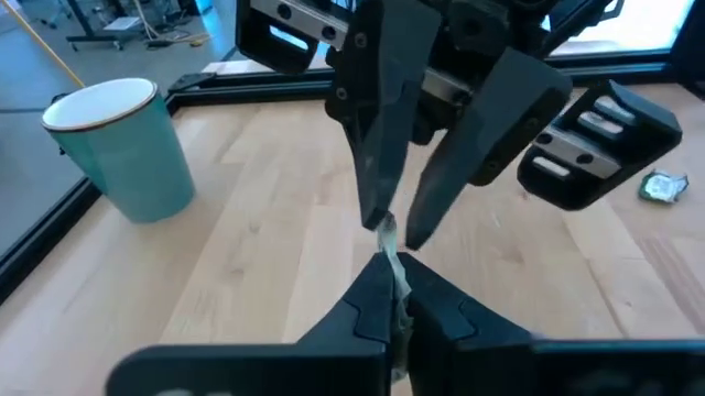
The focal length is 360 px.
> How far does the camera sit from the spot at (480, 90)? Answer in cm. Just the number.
12.3
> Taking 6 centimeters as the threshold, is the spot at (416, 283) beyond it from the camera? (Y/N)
Y
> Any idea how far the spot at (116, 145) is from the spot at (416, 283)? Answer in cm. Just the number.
30.3
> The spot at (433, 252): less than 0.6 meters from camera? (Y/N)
Y
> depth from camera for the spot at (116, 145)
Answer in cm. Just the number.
29.1
